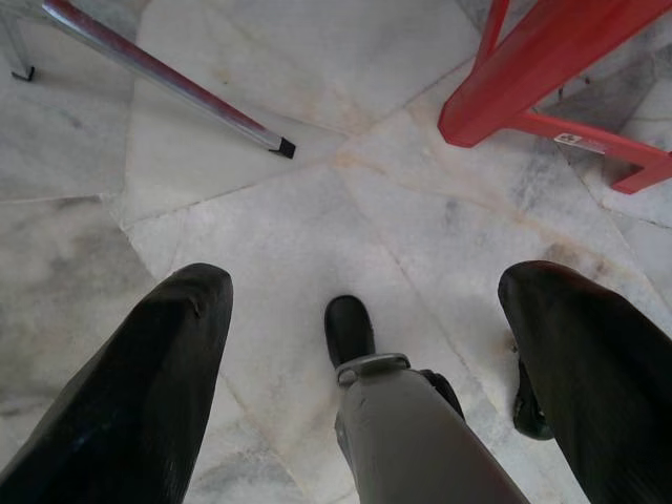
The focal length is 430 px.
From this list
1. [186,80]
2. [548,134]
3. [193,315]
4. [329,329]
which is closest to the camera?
[193,315]

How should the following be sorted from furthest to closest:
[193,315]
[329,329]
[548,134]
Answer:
[329,329]
[548,134]
[193,315]

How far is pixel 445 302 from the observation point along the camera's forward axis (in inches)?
25.89

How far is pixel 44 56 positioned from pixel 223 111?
0.345 m

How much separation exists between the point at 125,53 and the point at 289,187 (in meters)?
0.292

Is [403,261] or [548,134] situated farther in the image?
[403,261]

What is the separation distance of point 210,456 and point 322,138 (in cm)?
50.8

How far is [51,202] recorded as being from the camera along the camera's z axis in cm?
64.0

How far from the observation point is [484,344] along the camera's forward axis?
65.8cm

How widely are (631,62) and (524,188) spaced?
10.35 inches

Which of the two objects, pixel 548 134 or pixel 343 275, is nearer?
pixel 548 134

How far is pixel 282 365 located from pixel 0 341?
1.383 feet

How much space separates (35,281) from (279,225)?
1.232 ft

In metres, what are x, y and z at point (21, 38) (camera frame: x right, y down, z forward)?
(-0.478, -0.321, 0.641)

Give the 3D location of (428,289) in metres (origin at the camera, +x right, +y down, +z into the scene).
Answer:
(0.137, 0.058, 0.657)

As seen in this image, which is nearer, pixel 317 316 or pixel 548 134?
pixel 548 134

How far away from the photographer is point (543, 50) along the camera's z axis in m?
0.408

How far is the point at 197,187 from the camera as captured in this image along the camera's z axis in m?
0.645

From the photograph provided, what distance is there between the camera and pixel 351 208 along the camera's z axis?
2.148ft

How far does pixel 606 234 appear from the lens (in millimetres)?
669

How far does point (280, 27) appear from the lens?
0.658 m

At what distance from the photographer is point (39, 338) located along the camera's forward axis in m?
0.635

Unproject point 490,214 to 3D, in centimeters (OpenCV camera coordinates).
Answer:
(23.4, -5.7, 66.2)
